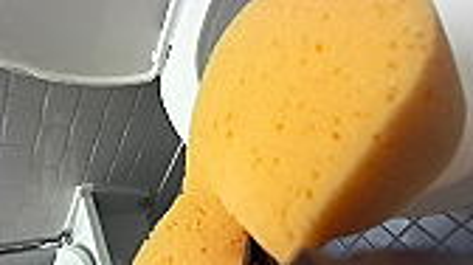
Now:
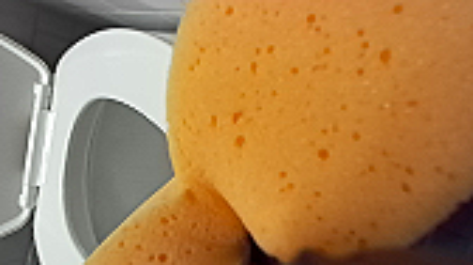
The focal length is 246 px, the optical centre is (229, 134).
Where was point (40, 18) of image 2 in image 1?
out of view
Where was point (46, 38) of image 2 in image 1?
out of view
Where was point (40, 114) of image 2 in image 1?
out of view
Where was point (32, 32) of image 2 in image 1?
out of view
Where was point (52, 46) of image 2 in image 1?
out of view
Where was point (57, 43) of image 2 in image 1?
out of view
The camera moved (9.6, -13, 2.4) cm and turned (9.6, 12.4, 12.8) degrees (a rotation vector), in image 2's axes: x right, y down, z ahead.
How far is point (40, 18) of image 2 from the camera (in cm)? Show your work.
Same point in image 1: out of view, so can't triangulate
Depth ~ 56.7 cm
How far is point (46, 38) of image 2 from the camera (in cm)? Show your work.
Same point in image 1: out of view, so can't triangulate
Depth ~ 57.5 cm
